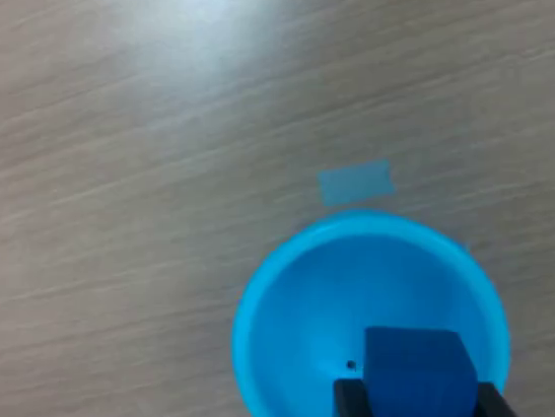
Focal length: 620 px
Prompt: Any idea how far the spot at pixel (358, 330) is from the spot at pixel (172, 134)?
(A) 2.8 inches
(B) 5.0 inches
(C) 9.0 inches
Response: (B)

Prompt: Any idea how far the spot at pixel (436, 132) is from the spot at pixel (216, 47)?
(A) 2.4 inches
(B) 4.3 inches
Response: (B)

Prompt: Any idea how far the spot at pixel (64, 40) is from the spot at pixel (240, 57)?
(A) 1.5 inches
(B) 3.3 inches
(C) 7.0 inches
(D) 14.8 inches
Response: (B)

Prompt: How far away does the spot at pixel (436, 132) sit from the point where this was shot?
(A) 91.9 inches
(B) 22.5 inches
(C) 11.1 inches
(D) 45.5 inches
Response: (C)

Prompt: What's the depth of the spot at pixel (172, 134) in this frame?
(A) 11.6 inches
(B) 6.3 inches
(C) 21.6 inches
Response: (A)

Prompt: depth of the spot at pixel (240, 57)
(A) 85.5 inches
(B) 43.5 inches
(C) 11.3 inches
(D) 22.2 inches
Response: (C)

